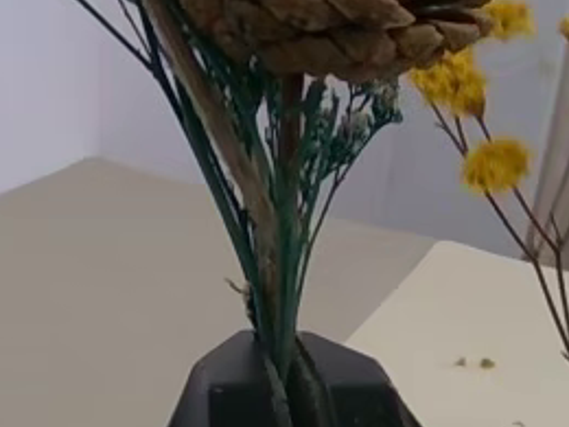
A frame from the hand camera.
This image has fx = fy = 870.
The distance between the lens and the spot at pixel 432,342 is 60.4 centimetres.
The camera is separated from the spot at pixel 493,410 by 52.2 centimetres.
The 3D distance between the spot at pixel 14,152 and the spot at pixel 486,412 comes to 47.1 centimetres.
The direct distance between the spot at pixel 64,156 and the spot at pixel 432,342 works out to 41.0 centimetres.
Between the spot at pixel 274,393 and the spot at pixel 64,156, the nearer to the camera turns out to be the spot at pixel 274,393.
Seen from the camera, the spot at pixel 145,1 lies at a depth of 9.8 centimetres.
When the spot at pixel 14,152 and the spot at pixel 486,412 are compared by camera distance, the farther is the spot at pixel 14,152.
